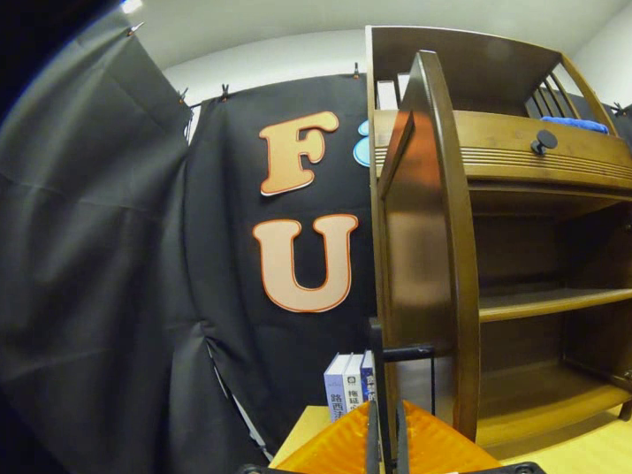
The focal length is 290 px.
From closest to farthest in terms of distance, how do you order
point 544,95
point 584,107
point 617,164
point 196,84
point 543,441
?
point 543,441 < point 617,164 < point 544,95 < point 584,107 < point 196,84

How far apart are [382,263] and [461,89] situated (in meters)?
0.76

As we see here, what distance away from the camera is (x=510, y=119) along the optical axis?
1.199 ft

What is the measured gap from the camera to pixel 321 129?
0.85m

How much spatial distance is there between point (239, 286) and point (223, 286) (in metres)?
0.05

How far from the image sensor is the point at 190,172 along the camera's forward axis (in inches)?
33.73

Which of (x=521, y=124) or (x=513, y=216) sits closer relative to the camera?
(x=521, y=124)

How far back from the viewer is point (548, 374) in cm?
49.5

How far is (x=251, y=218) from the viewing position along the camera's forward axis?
85.7cm

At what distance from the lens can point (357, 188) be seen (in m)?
0.80

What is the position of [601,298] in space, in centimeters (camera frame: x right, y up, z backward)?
(45.4, -10.4, -27.8)

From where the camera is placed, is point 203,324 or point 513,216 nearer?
point 513,216

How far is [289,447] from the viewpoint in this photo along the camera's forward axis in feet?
1.63

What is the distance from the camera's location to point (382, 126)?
40.3 centimetres

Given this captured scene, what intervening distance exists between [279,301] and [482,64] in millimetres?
999

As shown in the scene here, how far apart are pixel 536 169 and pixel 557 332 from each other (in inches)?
23.97

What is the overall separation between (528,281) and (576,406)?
1.316 ft

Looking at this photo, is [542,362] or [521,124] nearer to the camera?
[521,124]

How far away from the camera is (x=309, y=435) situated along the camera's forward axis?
0.56 m

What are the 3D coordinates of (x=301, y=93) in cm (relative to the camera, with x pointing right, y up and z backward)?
(-8.8, 57.9, -90.8)

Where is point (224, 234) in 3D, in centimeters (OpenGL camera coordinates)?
(-28.7, 1.3, -85.4)

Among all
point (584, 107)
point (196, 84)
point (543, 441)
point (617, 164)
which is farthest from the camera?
point (196, 84)

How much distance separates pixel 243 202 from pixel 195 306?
0.37 metres
